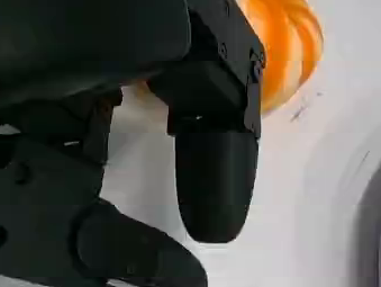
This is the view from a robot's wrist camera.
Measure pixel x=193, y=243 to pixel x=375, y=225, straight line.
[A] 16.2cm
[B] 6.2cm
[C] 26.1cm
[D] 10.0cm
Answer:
D
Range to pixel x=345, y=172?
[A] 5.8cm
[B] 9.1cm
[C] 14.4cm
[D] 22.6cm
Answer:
D
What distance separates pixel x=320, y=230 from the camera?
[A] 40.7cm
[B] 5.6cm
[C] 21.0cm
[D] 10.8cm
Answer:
C
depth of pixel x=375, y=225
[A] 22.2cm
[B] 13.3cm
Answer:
A
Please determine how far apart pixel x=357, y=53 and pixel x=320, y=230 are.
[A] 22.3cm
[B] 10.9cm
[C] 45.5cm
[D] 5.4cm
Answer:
B
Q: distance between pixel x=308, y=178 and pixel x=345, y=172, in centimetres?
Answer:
2.4cm
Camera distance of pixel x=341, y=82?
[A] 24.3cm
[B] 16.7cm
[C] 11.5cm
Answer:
A
